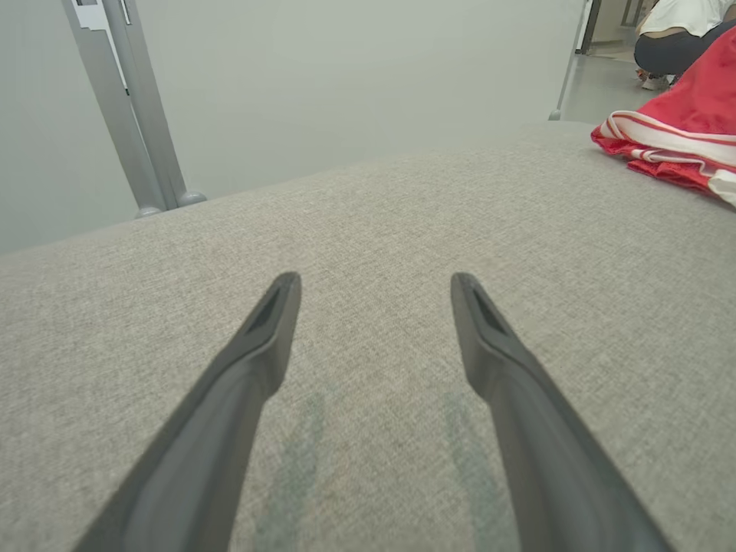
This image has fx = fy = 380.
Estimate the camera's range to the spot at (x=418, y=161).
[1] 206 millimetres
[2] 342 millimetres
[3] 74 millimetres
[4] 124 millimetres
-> [2]
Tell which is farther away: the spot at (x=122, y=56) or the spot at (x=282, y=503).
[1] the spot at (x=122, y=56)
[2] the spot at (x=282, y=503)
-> [1]
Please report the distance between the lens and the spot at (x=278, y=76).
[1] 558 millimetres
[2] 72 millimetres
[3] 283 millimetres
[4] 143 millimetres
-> [1]
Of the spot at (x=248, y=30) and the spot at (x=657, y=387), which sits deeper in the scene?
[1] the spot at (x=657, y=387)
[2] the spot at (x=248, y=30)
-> [2]
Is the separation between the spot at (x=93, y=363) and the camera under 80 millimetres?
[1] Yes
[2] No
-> [2]
